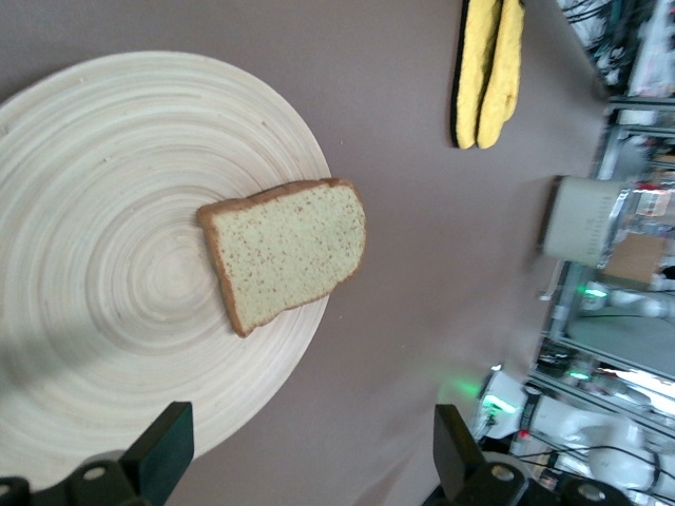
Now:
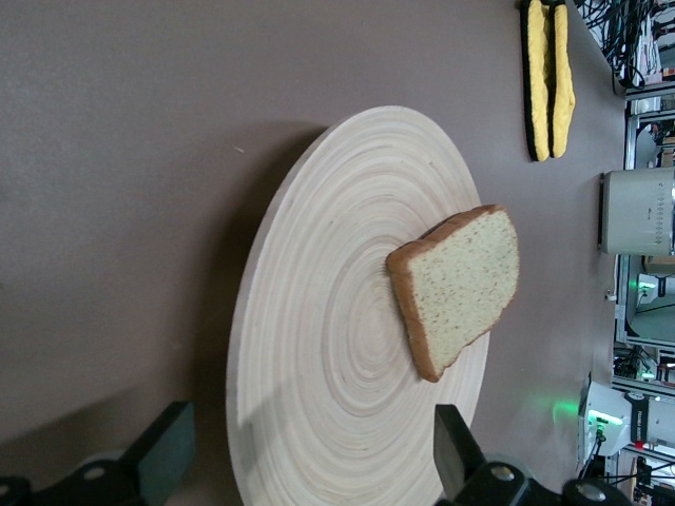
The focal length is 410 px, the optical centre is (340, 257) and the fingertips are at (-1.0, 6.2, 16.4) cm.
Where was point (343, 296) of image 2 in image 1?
[125, 237]
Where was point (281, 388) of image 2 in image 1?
[5, 308]
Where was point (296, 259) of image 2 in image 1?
[36, 189]
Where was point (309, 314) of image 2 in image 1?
[66, 246]
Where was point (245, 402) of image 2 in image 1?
out of view
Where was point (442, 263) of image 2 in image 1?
[260, 225]
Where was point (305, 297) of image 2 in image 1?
[57, 228]
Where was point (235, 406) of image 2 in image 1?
out of view
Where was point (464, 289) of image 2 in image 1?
[288, 255]
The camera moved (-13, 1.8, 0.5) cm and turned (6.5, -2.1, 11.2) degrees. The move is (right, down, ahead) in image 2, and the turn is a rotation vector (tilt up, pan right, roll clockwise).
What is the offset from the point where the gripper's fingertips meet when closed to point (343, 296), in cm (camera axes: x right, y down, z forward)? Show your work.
Same point in image 1: (125, 237)
Lens distortion: small
Corrected for the turn = (125, 237) rotated by (-6.5, 2.1, -11.2) degrees = (147, 323)
Parallax in x = 147 - 343 = -196 px
Pixels from centre = 147 - 340 = -193 px
Depth = (focal length * move right - pixels from centre * move ahead) / parallax = (410 * (-13) - (-193) * 0.5) / (-196) = (-5330 - (-96.5)) / (-196) = -5233.5 / (-196) = 26.7 cm
Right of the camera = (x - centre x) * depth / focal length = (343 - 340) * 26.7 / 410 = 0.2 cm
Down from the camera = (y - centre y) * depth / focal length = (296 - 257) * 26.7 / 410 = 2.5 cm
Offset = (right, down, depth) - fingertips = (0.2, 2.5, 26.7) - (-1.0, 6.2, 16.4) = (1.2, -3.7, 10.3) cm
If I closed now, would that point be between the fingertips? no
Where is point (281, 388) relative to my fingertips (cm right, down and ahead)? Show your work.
Same point in image 1: (5, 308)
Lens distortion: small
Corrected for the turn = (5, 308) rotated by (-6.5, 2.1, -11.2) degrees = (41, 417)
Parallax in x = 41 - 281 = -240 px
Pixels from centre = 41 - 340 = -299 px
Depth = (focal length * move right - pixels from centre * move ahead) / parallax = (410 * (-13) - (-299) * 0.5) / (-240) = (-5330 - (-149.5)) / (-240) = -5180.5 / (-240) = 21.6 cm
Right of the camera = (x - centre x) * depth / focal length = (281 - 340) * 21.6 / 410 = -3.1 cm
Down from the camera = (y - centre y) * depth / focal length = (388 - 257) * 21.6 / 410 = 6.9 cm
Offset = (right, down, depth) - fingertips = (-3.1, 6.9, 21.6) - (-1.0, 6.2, 16.4) = (-2.1, 0.7, 5.2) cm
If I closed now, would that point be between the fingertips? no
